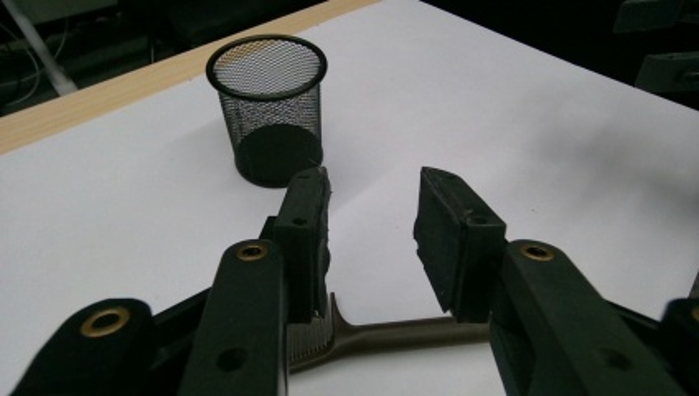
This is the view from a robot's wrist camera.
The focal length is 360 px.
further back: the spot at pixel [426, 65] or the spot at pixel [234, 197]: the spot at pixel [426, 65]
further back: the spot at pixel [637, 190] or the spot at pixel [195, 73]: the spot at pixel [195, 73]
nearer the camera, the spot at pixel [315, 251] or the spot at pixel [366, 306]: the spot at pixel [315, 251]
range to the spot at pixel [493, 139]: 37.6 centimeters
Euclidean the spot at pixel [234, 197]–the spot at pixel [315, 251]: 24.8 centimeters
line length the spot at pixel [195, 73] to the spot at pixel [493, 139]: 38.0 centimeters
